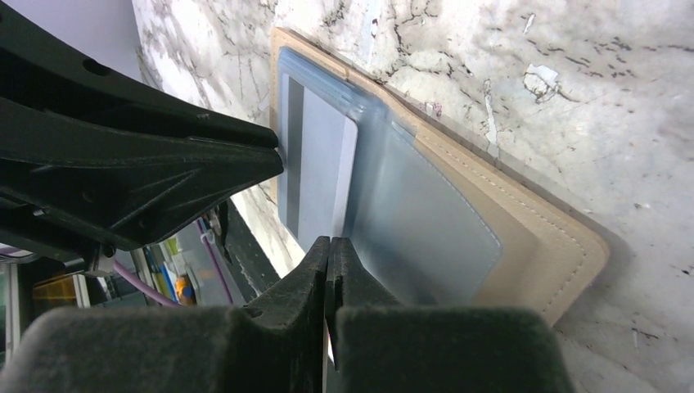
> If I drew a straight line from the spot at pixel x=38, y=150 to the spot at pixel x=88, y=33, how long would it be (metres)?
That's roughly 0.548 metres.
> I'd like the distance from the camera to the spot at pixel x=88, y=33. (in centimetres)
Depth: 52.0 centimetres.
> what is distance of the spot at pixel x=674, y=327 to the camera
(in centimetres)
I'd estimate 7.3 centimetres.
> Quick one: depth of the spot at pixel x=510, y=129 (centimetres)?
9.1 centimetres, roughly.
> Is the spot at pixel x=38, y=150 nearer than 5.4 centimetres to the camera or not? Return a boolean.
false
